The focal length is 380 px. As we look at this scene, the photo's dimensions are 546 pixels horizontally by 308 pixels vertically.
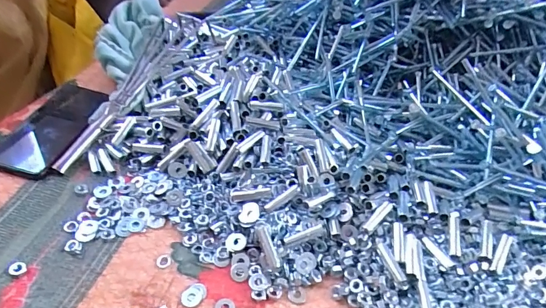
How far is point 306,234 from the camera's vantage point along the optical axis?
400 mm

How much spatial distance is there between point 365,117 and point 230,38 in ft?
0.785

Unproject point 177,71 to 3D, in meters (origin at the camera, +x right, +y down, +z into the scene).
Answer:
(-0.133, -0.115, 0.539)

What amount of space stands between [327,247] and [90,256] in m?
0.240

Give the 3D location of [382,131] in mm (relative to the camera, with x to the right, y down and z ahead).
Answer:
(148, -30, 511)

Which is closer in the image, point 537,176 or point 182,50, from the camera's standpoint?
point 537,176

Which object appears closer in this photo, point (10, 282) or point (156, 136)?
point (10, 282)

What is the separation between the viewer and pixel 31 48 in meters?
0.719

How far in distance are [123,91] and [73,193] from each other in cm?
14.2

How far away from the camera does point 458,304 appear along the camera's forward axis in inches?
14.46

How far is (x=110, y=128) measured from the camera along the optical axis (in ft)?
1.579

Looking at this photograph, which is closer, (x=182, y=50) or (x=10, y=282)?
(x=10, y=282)

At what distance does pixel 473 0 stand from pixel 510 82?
0.132m

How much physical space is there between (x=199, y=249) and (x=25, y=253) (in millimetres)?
163

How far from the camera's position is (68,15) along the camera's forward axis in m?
0.748

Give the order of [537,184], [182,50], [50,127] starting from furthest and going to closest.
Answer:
[182,50] → [50,127] → [537,184]

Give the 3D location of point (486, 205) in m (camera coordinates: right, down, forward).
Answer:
(0.250, 0.060, 0.441)

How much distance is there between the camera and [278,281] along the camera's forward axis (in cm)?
38.2

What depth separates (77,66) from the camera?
0.740 meters

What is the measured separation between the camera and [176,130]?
474 millimetres

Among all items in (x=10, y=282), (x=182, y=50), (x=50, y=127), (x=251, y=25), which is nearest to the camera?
(x=10, y=282)

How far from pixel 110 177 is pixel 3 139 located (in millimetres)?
145

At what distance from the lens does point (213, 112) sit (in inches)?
19.06
